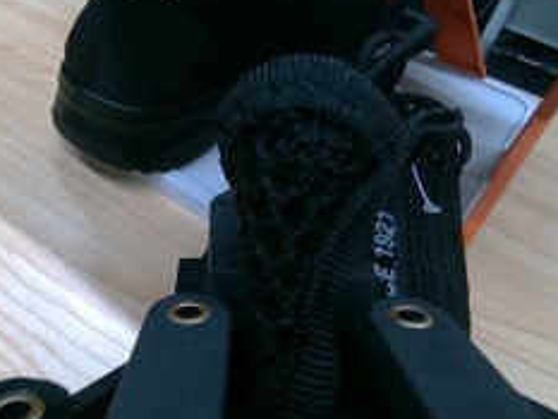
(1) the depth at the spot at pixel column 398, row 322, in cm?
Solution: Roughly 7.5 cm.
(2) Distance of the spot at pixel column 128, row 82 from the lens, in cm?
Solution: Depth: 24.6 cm.
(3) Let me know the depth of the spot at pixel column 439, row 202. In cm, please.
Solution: 15.2 cm.
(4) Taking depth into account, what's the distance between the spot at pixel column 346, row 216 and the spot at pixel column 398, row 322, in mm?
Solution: That's roughly 18 mm.
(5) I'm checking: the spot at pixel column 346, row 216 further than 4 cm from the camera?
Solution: Yes
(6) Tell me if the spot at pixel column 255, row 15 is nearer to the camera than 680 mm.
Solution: Yes
